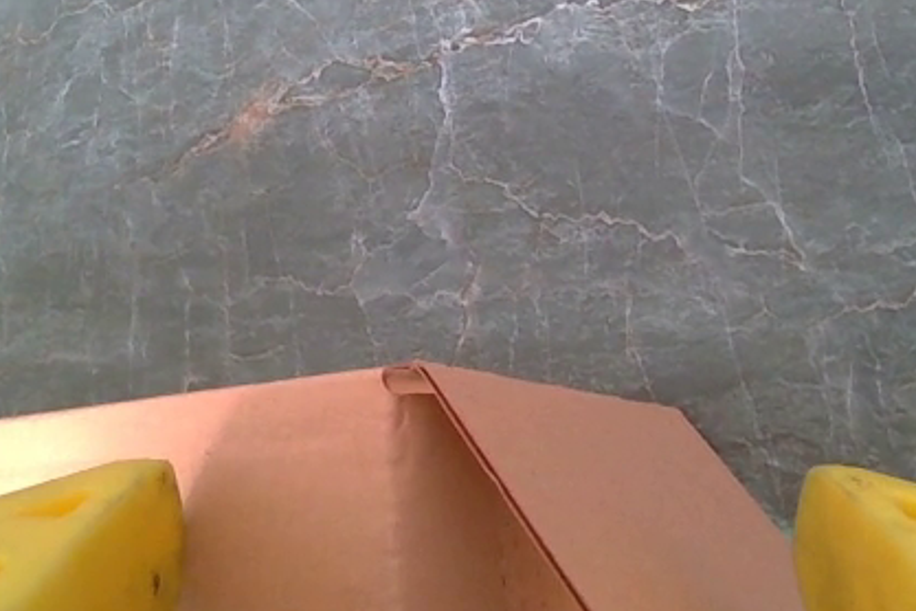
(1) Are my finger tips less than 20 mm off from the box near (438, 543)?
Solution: Yes.
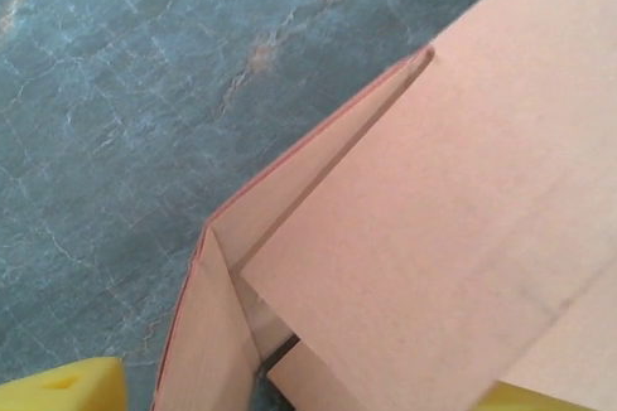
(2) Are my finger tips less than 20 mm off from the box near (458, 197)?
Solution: No.
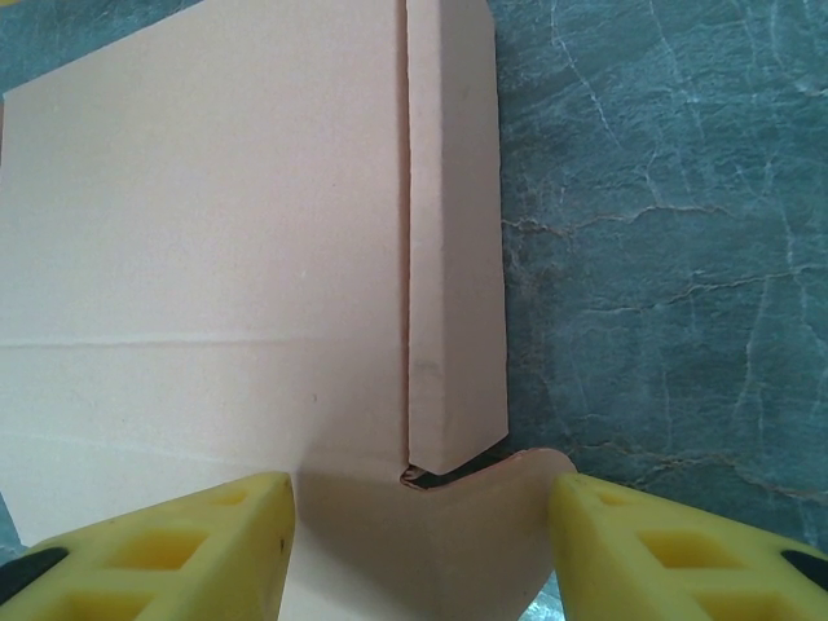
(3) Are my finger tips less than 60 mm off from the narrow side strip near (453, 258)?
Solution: Yes.
